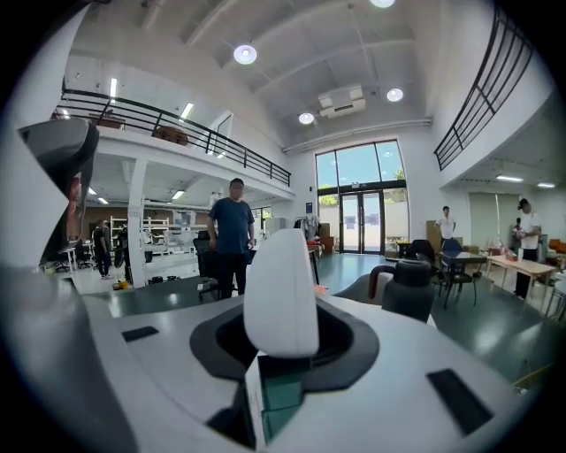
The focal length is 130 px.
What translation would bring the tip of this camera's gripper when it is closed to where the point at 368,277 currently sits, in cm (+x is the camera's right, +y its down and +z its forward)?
(45.4, 22.3, 52.8)

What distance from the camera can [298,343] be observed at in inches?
2.09

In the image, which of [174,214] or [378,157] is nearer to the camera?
[174,214]

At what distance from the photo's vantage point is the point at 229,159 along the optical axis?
3.184m

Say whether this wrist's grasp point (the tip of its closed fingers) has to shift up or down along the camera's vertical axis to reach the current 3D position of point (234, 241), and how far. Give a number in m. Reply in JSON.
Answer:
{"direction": "down", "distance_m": 0.120}

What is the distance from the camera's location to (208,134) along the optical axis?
275.6 cm

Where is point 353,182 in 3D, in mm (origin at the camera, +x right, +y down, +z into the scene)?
(2270, -1485, 4121)

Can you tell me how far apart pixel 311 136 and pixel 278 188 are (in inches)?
96.71

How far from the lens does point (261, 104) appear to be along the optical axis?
3.530 meters

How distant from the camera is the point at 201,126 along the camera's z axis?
2440 mm

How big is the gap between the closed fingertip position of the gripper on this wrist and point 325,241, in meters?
4.473

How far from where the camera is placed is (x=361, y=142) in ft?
12.530

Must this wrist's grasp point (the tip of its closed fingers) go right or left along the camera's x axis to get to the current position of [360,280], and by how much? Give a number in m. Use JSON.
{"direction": "right", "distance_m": 0.418}

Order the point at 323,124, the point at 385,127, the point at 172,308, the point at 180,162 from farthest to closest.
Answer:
the point at 323,124
the point at 385,127
the point at 180,162
the point at 172,308

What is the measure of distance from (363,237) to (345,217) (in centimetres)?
90.7

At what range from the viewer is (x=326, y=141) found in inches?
169.64

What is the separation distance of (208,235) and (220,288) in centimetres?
96.6

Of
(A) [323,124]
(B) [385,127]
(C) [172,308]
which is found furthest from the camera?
(A) [323,124]

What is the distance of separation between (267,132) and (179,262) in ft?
15.394

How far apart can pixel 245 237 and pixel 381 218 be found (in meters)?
4.051

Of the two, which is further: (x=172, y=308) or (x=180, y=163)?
(x=180, y=163)

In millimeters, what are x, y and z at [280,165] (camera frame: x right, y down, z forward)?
(-202, -2358, 4837)

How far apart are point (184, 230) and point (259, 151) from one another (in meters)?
3.231

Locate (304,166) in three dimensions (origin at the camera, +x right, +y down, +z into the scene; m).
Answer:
(0.729, -2.350, 4.957)

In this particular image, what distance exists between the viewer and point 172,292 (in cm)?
172.2

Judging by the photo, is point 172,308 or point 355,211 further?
point 355,211

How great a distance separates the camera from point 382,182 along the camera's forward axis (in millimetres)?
3579
